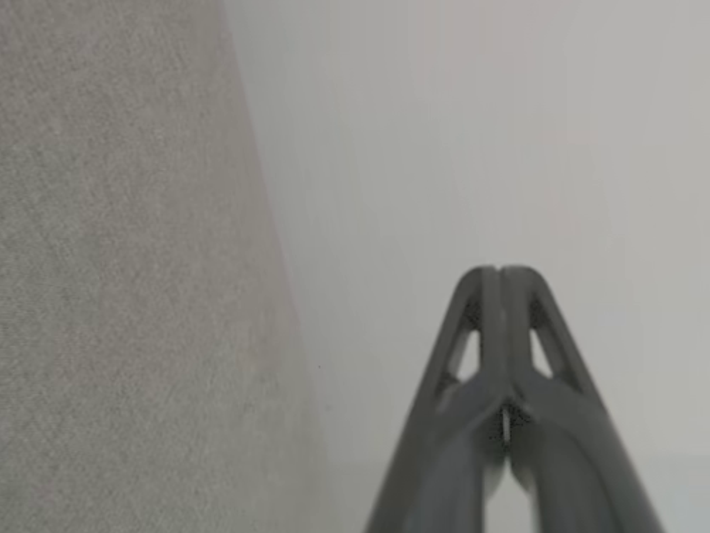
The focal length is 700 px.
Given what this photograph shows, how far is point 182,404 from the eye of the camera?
32.4 centimetres

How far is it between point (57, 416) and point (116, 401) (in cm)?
3.2

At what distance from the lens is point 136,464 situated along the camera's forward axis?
0.29m

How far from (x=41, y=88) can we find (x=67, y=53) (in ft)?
0.06

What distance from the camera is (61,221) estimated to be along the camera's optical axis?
0.802 feet

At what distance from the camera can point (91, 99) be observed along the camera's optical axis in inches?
10.22

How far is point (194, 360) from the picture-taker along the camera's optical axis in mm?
337

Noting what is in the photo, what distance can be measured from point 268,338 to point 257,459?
0.07 meters

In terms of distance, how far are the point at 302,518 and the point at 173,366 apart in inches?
9.36

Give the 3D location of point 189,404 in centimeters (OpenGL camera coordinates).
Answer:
(-6.9, -5.8, -33.2)

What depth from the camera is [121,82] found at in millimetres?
277

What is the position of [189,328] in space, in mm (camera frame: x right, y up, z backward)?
(-70, -25, -331)

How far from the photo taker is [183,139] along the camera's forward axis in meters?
0.33

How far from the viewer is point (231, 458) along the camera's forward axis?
377mm

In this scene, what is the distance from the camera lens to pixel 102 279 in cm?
26.8

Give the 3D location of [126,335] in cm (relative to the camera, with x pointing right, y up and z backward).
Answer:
(-8.1, -2.4, -28.3)
